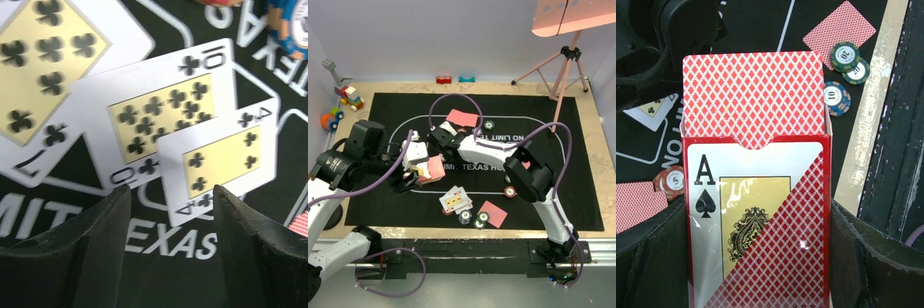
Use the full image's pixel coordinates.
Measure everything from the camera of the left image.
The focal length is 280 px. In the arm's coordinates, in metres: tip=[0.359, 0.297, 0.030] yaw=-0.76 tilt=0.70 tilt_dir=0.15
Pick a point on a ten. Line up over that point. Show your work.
Ten: at (164, 109)
Spot straight below the gripper: (155, 195)
Offset right in the picture ≈ 0.003 m
Offset up in the picture ≈ 0.050 m
Picture right, in the arm's axes = (cos(yaw), sin(yaw)) = (cos(-0.76), sin(-0.76)) = (0.725, -0.689)
Picture up, in the arm's axes = (-sin(yaw), cos(yaw)) = (0.689, 0.725)
Move = offset right · picture right + offset up · picture up = 0.003 · (0.725, -0.689) + 0.050 · (0.689, 0.725) = (0.037, 0.034) m
Target = tip + move = (0.359, 0.297) + (0.037, 0.034) = (0.396, 0.331) m
Distance to move = √(0.037² + 0.034²) = 0.050 m
Lined up before the move (within 0.02 m)? 0.050 ≥ 0.02, so no
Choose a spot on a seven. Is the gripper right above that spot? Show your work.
Seven: at (16, 77)
Spot straight below the gripper: (155, 195)
Offset right in the picture ≈ -0.062 m
Offset up in the picture ≈ 0.067 m
Picture right, in the arm's axes = (cos(yaw), sin(yaw)) = (cos(-0.76), sin(-0.76)) = (0.725, -0.689)
Picture up, in the arm's axes = (-sin(yaw), cos(yaw)) = (0.689, 0.725)
Move = offset right · picture right + offset up · picture up = -0.062 · (0.725, -0.689) + 0.067 · (0.689, 0.725) = (0.001, 0.091) m
Target = tip + move = (0.359, 0.297) + (0.001, 0.091) = (0.360, 0.388) m
Distance to move = √(0.001² + 0.091²) = 0.091 m
Lined up (within 0.02 m)? 0.091 ≥ 0.02, so no
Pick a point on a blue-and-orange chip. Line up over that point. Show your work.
Blue-and-orange chip: at (302, 22)
Spot straight below the gripper: (155, 195)
Offset right in the picture ≈ 0.075 m
Offset up in the picture ≈ 0.094 m
Picture right, in the arm's axes = (cos(yaw), sin(yaw)) = (cos(-0.76), sin(-0.76)) = (0.725, -0.689)
Picture up, in the arm's axes = (-sin(yaw), cos(yaw)) = (0.689, 0.725)
Move = offset right · picture right + offset up · picture up = 0.075 · (0.725, -0.689) + 0.094 · (0.689, 0.725) = (0.119, 0.016) m
Target = tip + move = (0.359, 0.297) + (0.119, 0.016) = (0.478, 0.313) m
Distance to move = √(0.119² + 0.016²) = 0.120 m
Lined up before the move (within 0.02 m)? 0.120 ≥ 0.02, so no
